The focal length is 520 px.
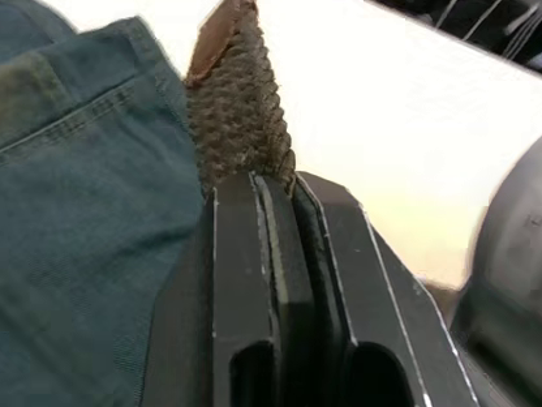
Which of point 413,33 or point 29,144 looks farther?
point 413,33

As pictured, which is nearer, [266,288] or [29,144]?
[266,288]

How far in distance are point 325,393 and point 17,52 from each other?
0.350 meters

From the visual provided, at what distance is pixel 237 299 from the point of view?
0.200ft

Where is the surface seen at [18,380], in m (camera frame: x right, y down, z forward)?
(-0.102, 0.072, 0.202)

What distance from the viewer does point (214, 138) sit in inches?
4.57

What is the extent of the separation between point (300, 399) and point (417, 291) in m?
0.020

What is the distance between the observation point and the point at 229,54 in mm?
118

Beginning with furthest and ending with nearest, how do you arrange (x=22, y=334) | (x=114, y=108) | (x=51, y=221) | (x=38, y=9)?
(x=38, y=9) → (x=114, y=108) → (x=51, y=221) → (x=22, y=334)

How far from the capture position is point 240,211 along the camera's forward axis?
0.238 ft

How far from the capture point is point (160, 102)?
33.5 cm

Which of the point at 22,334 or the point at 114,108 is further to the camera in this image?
the point at 114,108

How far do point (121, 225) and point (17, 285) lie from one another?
0.062m

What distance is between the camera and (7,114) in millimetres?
281

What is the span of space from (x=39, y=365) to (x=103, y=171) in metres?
0.119

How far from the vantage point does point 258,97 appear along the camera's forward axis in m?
0.104

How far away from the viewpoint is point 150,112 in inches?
12.97

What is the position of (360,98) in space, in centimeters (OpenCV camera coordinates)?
(8.0, -9.5, 46.8)

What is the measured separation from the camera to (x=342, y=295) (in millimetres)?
63

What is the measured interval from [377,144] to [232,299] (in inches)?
14.86

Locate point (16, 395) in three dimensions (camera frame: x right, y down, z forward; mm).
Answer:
(-101, 76, 198)

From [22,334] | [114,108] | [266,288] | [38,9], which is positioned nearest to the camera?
[266,288]

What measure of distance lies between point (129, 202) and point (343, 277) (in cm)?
23.7
